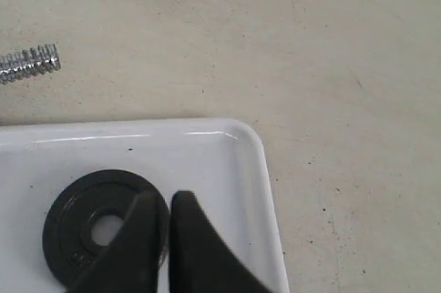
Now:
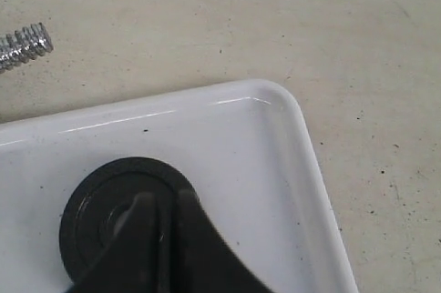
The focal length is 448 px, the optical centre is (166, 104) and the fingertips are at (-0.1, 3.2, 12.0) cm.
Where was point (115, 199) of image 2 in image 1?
[97, 203]
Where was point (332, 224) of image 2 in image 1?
[277, 247]
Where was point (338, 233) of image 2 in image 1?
[282, 255]
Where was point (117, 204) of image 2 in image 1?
[99, 207]
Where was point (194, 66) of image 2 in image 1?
[179, 100]
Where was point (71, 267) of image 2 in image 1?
[53, 261]
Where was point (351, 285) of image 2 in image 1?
out of view
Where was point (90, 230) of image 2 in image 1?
[72, 228]
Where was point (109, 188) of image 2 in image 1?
[93, 194]
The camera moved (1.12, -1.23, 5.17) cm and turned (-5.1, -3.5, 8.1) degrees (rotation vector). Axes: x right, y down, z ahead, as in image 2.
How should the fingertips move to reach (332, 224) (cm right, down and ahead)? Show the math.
Match in image 1: (277, 247)
Lens distortion: small
Without the rotation = (277, 247) rotated by (5.1, 3.5, -8.1) degrees = (320, 188)
Parallax in y = 188 − 224 = -36 px
Pixels from centre = 188 − 104 = 84 px
Depth = (focal length × move down − pixels from centre × move ahead) ÷ parallax = (448 × (-1.23) − 84 × 5.17) ÷ (-36) = (-551.04 − 434.28) ÷ (-36) = -985.32 ÷ (-36) = 27.4 cm
Right of the camera ≈ 10.0 cm
Down from the camera ≈ 7.3 cm
From the fingertips = (right, down, depth) − fingertips = (10.0, 7.3, 27.4) − (-0.1, 3.2, 12.0) = (10.1, 4.1, 15.4) cm
Is that point where the fingertips would close? no
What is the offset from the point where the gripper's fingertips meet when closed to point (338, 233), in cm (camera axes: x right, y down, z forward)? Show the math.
Match in image 1: (282, 255)
Lens distortion: small
Without the rotation = (282, 255) rotated by (5.1, 3.5, -8.1) degrees = (326, 195)
Parallax in y = 195 − 233 = -38 px
Pixels from centre = 195 − 104 = 91 px
Depth = (focal length × move down − pixels from centre × move ahead) ÷ parallax = (448 × (-1.23) − 91 × 5.17) ÷ (-38) = (-551.04 − 470.47) ÷ (-38) = -1021.51 ÷ (-38) = 26.9 cm
Right of the camera = (x − centre x) × depth ÷ focal length = (338 − 166) × 26.9 ÷ 448 = 10.3 cm
Down from the camera = (y − centre y) × depth ÷ focal length = (233 − 104) × 26.9 ÷ 448 = 7.7 cm
From the fingertips = (right, down, depth) − fingertips = (10.3, 7.7, 26.9) − (-0.1, 3.2, 12.0) = (10.4, 4.5, 14.9) cm
Is that point where the fingertips would close? no
